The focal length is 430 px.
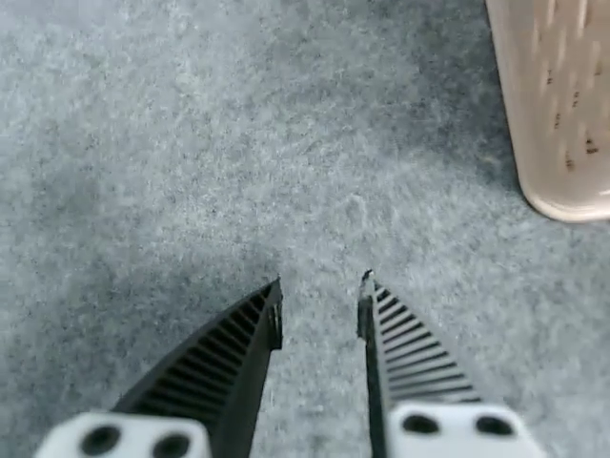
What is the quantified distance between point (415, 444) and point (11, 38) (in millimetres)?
282

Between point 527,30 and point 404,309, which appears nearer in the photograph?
point 404,309

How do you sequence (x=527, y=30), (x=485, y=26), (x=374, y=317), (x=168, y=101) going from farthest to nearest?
(x=168, y=101) → (x=485, y=26) → (x=527, y=30) → (x=374, y=317)

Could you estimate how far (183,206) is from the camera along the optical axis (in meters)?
0.20

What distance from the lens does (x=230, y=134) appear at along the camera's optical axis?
0.20 metres

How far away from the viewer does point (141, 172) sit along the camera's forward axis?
205mm

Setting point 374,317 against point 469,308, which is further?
point 469,308

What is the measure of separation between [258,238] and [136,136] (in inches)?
3.20

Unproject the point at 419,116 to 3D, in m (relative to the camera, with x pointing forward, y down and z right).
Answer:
(0.186, -0.048, 0.050)

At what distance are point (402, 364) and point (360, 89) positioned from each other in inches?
5.40

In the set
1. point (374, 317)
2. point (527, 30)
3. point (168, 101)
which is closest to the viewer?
point (374, 317)

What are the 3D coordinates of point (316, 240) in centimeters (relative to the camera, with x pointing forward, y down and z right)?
(18.2, 0.6, 0.5)

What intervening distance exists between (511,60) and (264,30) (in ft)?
0.37

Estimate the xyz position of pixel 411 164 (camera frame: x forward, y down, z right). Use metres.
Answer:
(0.182, -0.027, 0.045)

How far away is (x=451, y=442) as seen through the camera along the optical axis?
0.07 meters

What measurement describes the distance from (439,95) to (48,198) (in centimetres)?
19.0

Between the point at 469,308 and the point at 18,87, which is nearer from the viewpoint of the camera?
the point at 469,308

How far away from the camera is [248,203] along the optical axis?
0.629 feet

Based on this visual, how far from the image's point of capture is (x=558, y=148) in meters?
0.15

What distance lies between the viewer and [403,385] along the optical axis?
8.6 centimetres

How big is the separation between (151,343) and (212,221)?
2.30 inches

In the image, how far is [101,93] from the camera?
219mm

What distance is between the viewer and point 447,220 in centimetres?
17.4
